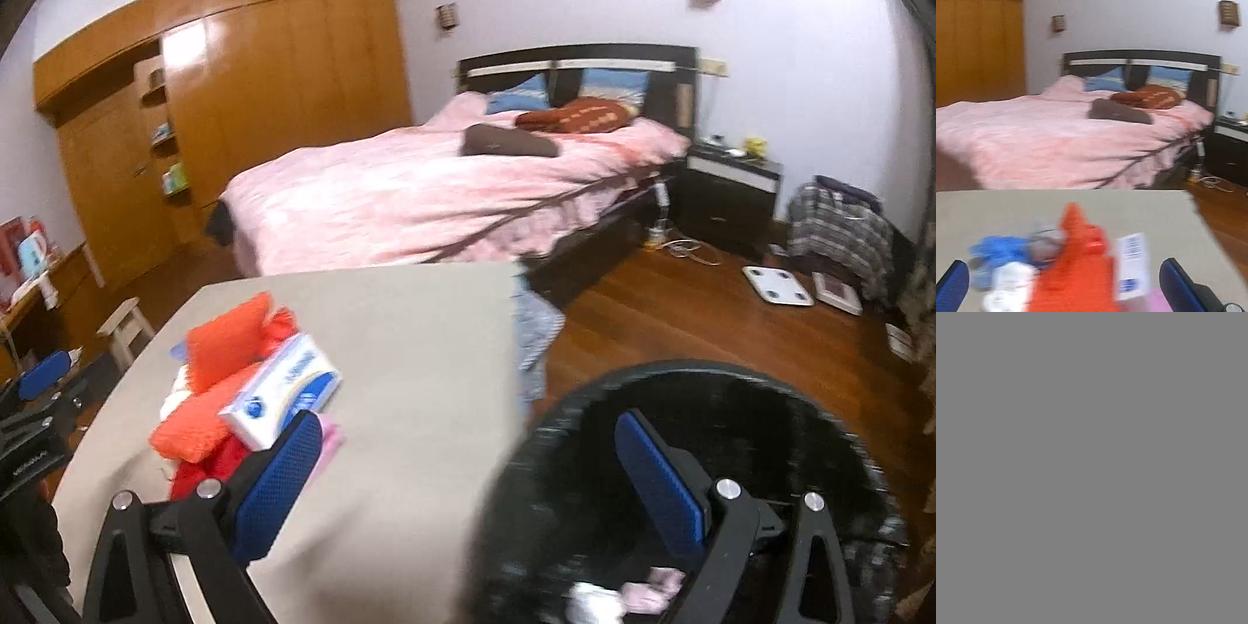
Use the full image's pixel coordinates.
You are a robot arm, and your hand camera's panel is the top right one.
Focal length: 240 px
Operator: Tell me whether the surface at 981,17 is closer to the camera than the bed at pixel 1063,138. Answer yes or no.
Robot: No.
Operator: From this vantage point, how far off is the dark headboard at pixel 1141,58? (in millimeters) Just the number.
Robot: 2327
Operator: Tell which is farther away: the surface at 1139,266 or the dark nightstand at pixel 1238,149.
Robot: dark nightstand at pixel 1238,149
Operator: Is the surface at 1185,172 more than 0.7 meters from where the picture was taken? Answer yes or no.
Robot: Yes.
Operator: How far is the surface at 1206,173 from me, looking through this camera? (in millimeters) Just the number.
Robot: 1856
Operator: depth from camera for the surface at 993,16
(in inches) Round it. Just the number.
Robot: 111
